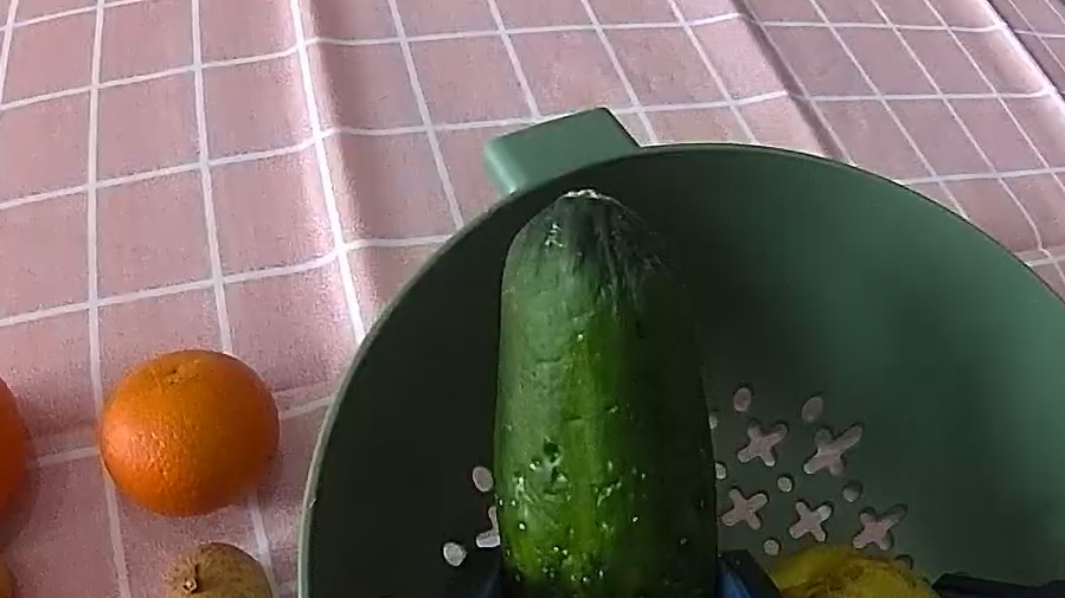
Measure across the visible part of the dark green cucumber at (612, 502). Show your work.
Actual span ≈ 3.6 cm
Edge pixels: (496, 510), (717, 496)
Span in the image = √((717 - 496)² + (510 - 496)²) = 221 px
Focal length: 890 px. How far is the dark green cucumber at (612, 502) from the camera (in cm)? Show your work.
Distance from the camera = focal length · actual span / span in the image = 890 · 3.6 / 221 = 14.5 cm
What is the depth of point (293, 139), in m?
0.265
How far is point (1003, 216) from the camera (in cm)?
33.2
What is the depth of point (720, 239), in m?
0.210
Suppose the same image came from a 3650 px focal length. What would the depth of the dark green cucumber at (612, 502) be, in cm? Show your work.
Distance from the camera = focal length · actual span / span in the image = 3650 · 3.6 / 221 = 59.5 cm
